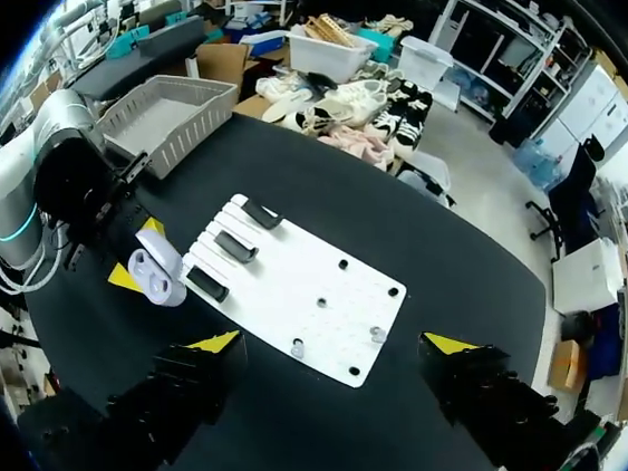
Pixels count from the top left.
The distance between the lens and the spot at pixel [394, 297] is 0.306m.
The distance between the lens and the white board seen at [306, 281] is 0.305m.
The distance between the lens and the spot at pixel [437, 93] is 1.066m.
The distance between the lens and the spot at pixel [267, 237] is 0.329m.
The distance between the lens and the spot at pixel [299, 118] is 0.739m.
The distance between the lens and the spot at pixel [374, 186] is 0.402m.
